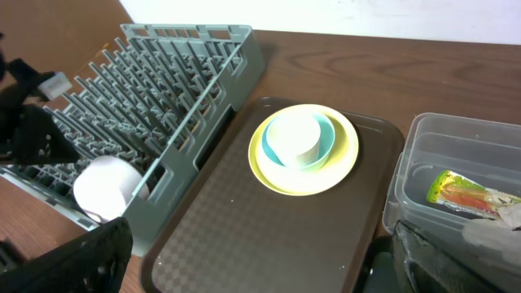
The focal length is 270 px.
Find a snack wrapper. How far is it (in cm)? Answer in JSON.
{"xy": [457, 192], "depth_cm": 33.4}
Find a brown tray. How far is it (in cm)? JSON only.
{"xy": [250, 240], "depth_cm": 39.6}
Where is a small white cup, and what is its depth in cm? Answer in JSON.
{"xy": [107, 181], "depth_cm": 40.9}
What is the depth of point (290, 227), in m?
0.392
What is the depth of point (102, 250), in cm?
7.9
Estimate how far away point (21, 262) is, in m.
0.490
